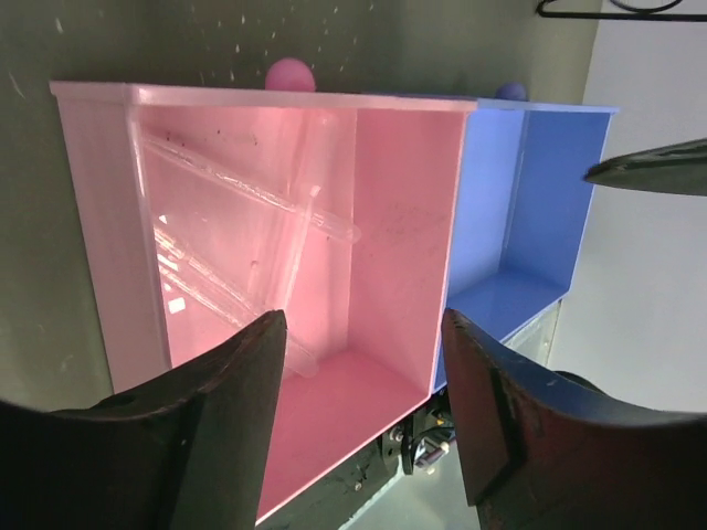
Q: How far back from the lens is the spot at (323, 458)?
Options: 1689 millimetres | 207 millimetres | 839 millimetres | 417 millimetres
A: 207 millimetres
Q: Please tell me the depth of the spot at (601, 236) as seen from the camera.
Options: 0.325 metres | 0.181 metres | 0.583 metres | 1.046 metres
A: 0.583 metres
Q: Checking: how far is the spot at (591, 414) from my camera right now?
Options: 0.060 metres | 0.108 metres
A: 0.060 metres
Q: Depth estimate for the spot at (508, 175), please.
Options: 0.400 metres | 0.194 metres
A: 0.400 metres
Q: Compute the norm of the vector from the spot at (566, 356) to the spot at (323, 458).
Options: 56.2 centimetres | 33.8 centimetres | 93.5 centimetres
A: 56.2 centimetres
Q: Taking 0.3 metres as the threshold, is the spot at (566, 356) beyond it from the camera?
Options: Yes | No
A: Yes
